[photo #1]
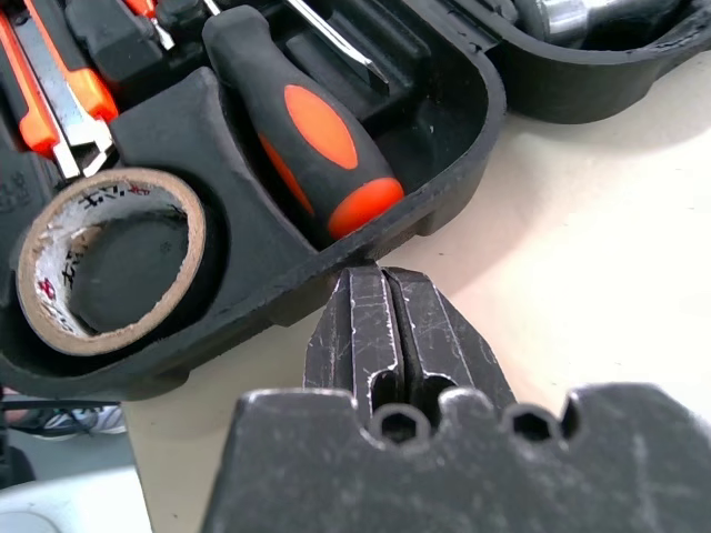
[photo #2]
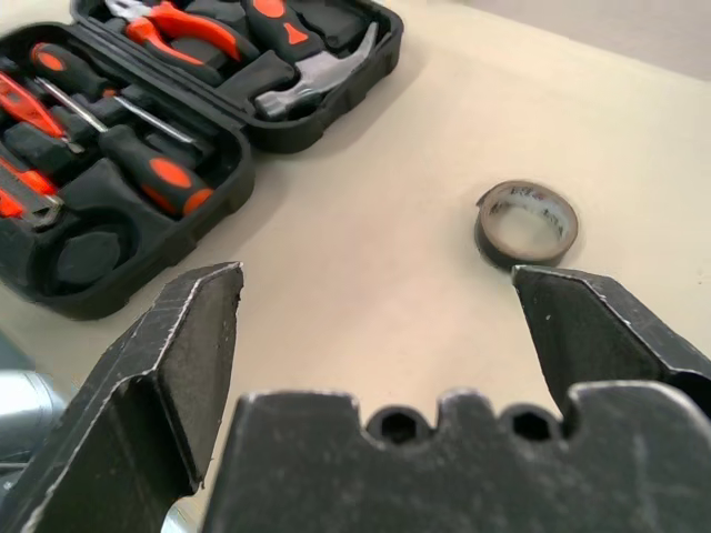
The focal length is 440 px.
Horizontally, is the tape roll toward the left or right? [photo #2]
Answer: right
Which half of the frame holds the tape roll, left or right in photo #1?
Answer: left
